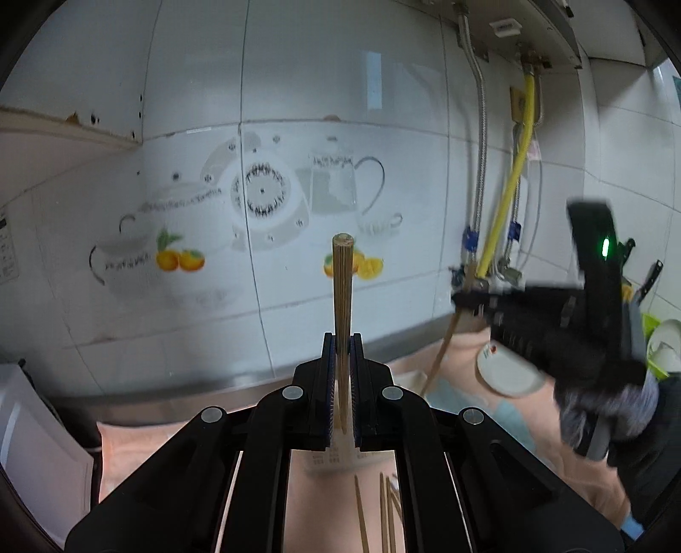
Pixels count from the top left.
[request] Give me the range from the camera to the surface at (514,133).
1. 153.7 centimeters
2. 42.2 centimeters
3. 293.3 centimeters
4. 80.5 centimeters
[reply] 2
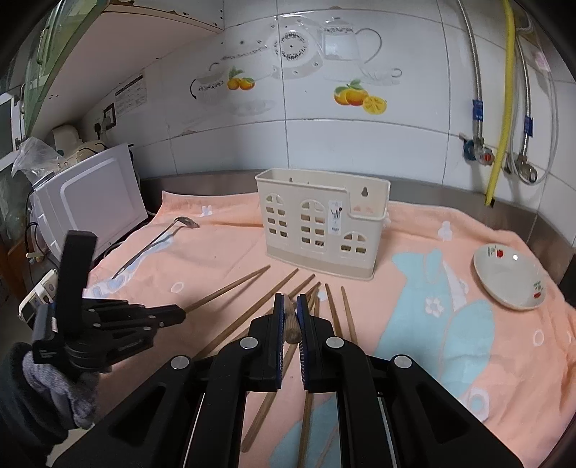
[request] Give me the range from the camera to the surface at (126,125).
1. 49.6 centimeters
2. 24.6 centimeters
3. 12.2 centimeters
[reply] 1
